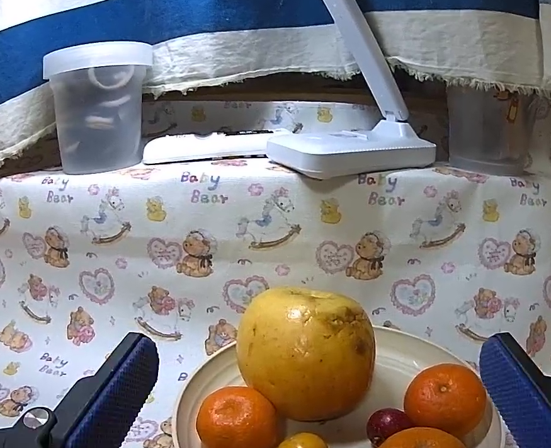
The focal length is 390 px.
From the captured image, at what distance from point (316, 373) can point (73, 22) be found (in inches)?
14.85

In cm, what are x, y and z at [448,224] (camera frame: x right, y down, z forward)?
(13.5, 0.0, 28.2)

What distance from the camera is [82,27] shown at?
12.51 inches

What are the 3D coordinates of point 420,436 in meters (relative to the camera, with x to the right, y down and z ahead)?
(0.068, 0.104, 0.158)

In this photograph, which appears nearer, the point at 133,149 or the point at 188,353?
the point at 188,353

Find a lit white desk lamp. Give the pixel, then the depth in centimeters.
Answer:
(352, 150), 26.7 centimeters

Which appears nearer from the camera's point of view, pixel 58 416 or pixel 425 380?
pixel 58 416

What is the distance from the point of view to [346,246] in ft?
0.947

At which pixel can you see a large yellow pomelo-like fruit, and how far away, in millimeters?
(304, 352), 198 millimeters

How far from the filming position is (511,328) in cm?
25.6

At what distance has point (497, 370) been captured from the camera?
0.090 meters

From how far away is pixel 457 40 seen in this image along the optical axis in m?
0.223

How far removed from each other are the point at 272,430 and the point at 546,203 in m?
0.278

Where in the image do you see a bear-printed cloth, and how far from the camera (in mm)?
(80,251), 300 mm

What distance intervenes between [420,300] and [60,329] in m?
0.315

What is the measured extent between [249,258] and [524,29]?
0.262 metres

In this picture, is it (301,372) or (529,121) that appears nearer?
(301,372)

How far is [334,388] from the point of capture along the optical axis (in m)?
0.197

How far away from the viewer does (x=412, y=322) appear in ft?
0.943

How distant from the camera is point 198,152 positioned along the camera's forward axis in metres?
0.327

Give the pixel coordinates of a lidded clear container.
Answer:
(96, 106)
